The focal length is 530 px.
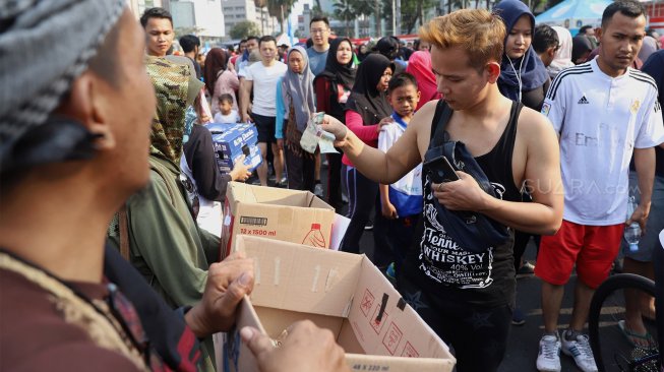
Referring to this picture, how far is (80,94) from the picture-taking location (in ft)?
2.11

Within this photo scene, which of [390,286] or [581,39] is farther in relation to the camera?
[581,39]

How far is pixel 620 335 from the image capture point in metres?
3.48

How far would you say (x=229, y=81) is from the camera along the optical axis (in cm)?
803

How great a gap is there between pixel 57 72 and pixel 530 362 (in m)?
3.33

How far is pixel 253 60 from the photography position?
8867 millimetres

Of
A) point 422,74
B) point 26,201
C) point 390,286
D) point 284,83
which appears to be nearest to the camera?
point 26,201

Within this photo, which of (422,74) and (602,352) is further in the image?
(422,74)

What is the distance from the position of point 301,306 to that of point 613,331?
281 cm

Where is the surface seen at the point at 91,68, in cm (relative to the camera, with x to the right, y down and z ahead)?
(-31, -15, 67)

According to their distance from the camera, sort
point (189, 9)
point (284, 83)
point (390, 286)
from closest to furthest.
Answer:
1. point (390, 286)
2. point (284, 83)
3. point (189, 9)

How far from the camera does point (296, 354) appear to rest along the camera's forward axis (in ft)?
3.02

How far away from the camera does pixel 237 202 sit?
2.03 metres

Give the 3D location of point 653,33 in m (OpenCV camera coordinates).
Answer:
(5.59, -2.66, 9.23)

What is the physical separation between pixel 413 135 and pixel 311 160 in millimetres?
4140

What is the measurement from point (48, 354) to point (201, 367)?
1.08m

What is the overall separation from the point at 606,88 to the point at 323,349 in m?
2.71

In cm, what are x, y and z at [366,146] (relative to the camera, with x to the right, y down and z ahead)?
(16, -18, 245)

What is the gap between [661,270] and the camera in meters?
2.26

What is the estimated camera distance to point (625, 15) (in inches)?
119

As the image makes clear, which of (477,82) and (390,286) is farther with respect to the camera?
(477,82)

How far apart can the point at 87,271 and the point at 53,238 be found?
0.09 meters

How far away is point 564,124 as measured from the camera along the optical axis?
311cm
